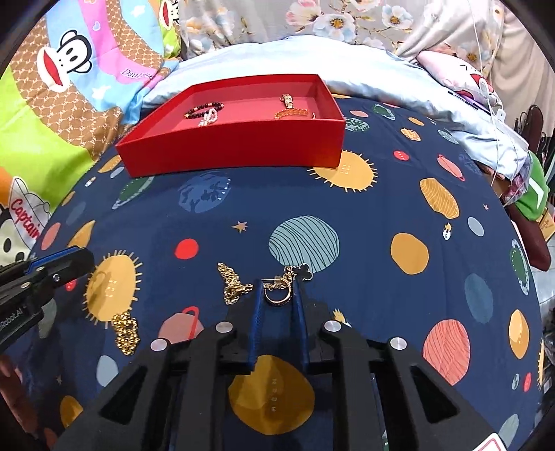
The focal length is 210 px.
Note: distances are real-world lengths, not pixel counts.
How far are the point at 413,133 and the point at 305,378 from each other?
350 millimetres

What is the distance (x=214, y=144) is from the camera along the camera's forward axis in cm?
18.0

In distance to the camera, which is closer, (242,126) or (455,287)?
(455,287)

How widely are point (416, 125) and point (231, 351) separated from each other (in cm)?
41.0

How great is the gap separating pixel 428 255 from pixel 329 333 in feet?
0.392

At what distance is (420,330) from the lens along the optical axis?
10.5 cm

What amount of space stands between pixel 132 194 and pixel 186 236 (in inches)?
4.31

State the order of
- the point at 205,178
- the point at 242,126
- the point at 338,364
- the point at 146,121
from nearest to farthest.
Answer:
the point at 338,364 → the point at 242,126 → the point at 205,178 → the point at 146,121

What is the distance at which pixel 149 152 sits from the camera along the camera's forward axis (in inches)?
7.25

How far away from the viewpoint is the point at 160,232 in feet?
0.531

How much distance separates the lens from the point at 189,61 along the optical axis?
644mm

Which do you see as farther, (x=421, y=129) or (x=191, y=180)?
(x=421, y=129)

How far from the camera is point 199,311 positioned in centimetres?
12.3

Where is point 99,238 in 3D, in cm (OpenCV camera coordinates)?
(-18.2, 0.5, 16.2)

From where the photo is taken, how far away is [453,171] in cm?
20.4

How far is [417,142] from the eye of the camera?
0.242 meters

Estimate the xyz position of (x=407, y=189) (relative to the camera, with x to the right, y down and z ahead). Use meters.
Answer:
(0.125, -0.042, 0.180)

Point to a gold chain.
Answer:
[232, 283]
